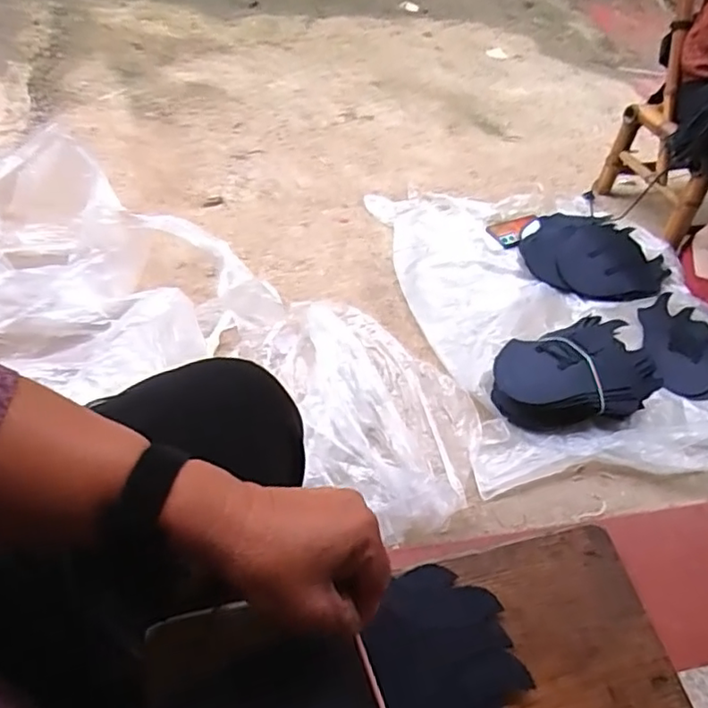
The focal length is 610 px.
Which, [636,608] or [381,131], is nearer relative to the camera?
[636,608]

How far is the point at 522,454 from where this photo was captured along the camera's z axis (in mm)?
981

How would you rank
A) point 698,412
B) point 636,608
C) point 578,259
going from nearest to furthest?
point 636,608, point 698,412, point 578,259

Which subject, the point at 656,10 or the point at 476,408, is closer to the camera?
the point at 476,408

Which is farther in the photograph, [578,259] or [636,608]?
[578,259]

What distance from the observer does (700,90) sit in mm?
1293

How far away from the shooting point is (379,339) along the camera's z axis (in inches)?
44.69

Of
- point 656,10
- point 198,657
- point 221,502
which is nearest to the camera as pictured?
point 221,502

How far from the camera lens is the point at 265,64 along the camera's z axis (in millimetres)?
1790

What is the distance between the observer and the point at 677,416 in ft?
3.611

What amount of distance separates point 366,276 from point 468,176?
506mm

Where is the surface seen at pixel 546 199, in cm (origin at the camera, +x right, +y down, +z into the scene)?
(47.1, -37.7, 149.5)

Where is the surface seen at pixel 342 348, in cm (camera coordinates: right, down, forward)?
(-1.9, -1.0, 101.7)

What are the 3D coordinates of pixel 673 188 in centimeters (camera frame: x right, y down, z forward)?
(80.8, -41.9, 154.7)

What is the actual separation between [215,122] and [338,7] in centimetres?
76.0

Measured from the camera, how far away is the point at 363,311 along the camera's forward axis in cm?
119.2

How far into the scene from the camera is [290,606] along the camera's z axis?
307mm

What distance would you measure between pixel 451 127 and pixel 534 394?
95.4 centimetres

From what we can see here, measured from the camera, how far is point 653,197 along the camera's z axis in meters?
1.565

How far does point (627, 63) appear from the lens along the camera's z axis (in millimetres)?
2130

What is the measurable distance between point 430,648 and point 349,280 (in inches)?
36.78

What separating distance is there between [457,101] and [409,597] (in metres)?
1.647

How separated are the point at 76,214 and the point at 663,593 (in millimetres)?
1208
